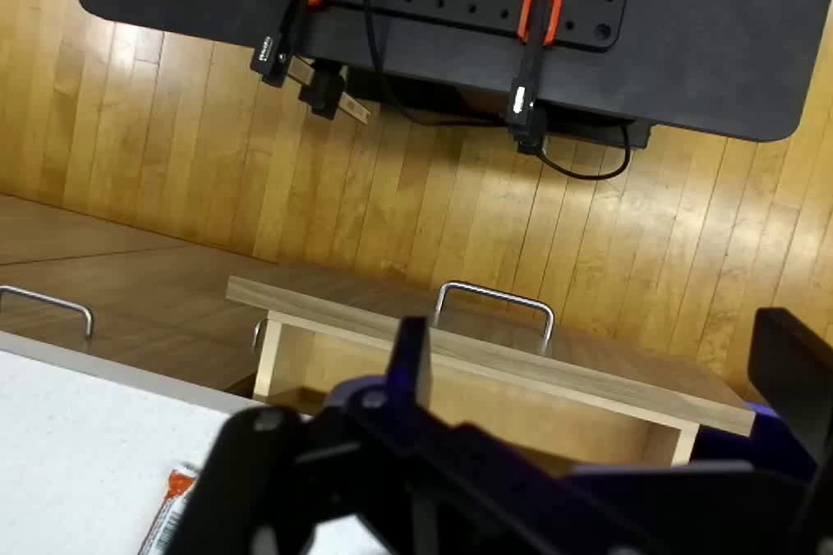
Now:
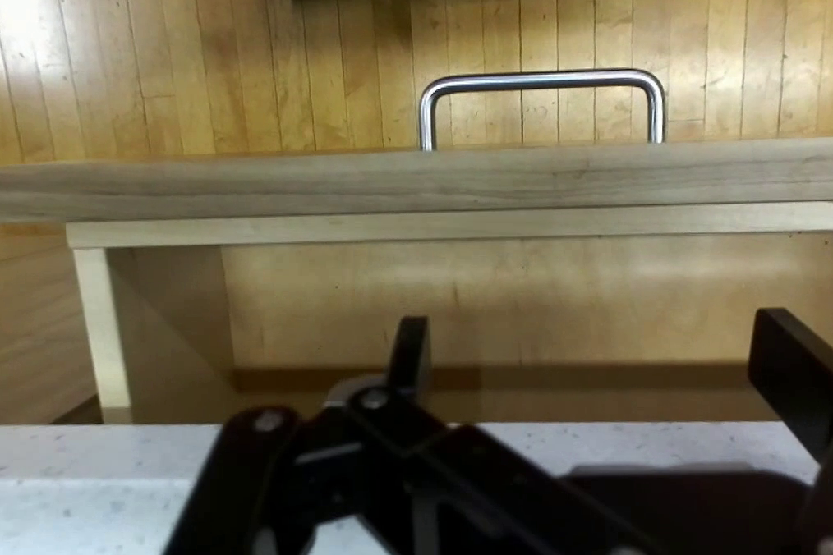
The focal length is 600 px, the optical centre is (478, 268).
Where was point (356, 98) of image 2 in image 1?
[404, 193]
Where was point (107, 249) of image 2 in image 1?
[283, 324]
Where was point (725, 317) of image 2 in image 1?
[568, 433]
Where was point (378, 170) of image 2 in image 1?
hidden
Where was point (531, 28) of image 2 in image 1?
[547, 181]
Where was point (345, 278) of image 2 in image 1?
[377, 356]
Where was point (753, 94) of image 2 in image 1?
[698, 274]
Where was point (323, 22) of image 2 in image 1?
[397, 134]
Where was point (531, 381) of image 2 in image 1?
hidden
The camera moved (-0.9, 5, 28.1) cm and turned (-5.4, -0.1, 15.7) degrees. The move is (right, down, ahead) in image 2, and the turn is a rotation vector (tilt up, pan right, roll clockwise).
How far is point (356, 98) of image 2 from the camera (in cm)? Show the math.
Match in image 1: (404, 193)
Lens distortion: small
Without the rotation = (404, 193) rotated by (5.4, 0.1, -15.7) degrees = (378, 159)
Shift in y = 159 - 98 = 61 px
Pixels from centre = 159 - 268 = -109 px
Depth = (focal length * move down - pixels from centre * move ahead) / shift = (600 * 5 - (-109) * 28.1) / 61 = (3000 - (-3062.9)) / 61 = 6062.9 / 61 = 99.4 cm
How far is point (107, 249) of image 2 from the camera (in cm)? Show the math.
Match in image 1: (283, 324)
Lens distortion: small
Without the rotation = (283, 324) rotated by (5.4, 0.1, -15.7) degrees = (300, 318)
Shift in x = 300 - 107 = 193 px
Pixels from centre = 300 - 478 = -178 px
Depth = (focal length * move right - pixels from centre * move ahead) / shift = (600 * (-0.9) - (-178) * 28.1) / 193 = (-540 - (-5001.8)) / 193 = 4461.8 / 193 = 23.1 cm
